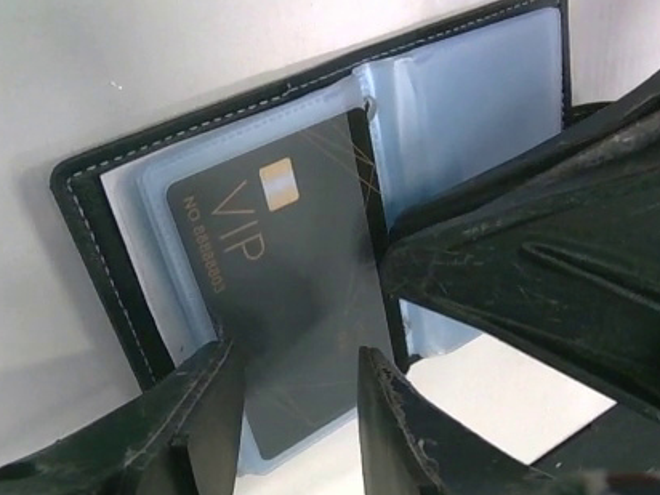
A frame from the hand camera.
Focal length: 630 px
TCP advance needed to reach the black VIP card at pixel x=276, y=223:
0.026 metres.
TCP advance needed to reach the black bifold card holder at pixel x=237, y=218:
0.022 metres.
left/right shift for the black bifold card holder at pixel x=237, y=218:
Left 0.014 metres.
